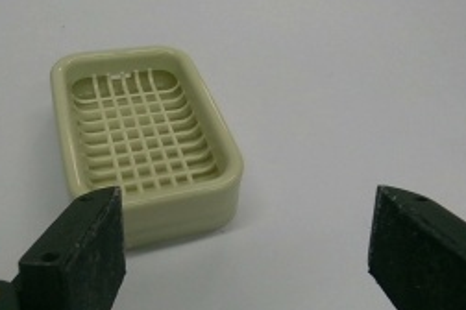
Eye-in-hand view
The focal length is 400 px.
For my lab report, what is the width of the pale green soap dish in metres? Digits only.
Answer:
0.084
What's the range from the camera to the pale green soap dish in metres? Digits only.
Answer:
0.225
